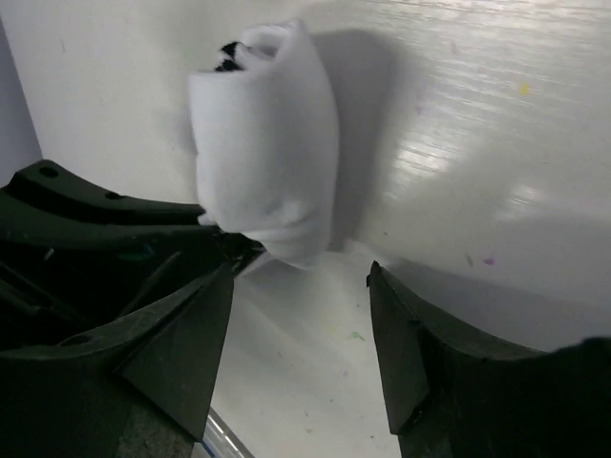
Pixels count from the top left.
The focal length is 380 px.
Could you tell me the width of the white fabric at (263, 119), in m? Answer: Close to 0.048 meters.
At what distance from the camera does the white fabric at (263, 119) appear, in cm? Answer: It's 11.0 centimeters away.
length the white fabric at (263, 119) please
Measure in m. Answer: Maybe 0.082 meters.
